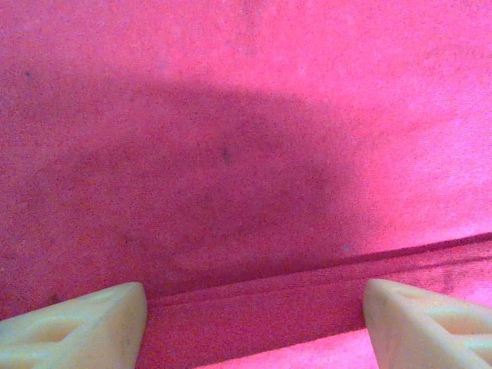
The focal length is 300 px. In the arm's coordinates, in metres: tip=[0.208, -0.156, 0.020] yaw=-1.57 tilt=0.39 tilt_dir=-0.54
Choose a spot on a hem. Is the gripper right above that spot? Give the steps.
Hem: at (308, 296)
Going straight down, the gripper lands at: (250, 285)
Offset right in the image ~ 0.019 m
Offset up in the image ~ -0.005 m
Image right, in the arm's axes = (cos(yaw), sin(yaw)) = (cos(-1.57), sin(-1.57)) = (0.001, -1.000)
Image up, in the arm's axes = (-sin(yaw), cos(yaw)) = (1.000, 0.001)
Move = offset right * image right + offset up * image up = 0.019 * (0.001, -1.000) + (-0.005) * (1.000, 0.001) = (-0.005, -0.019) m
Target = tip + move = (0.208, -0.156) + (-0.005, -0.019) = (0.203, -0.175) m
Distance to move = sqrt((-0.005)**2 + (-0.019)**2) = 0.01965 m
Lined up (within 0.02 m)? 0.01965 < 0.02, so yes
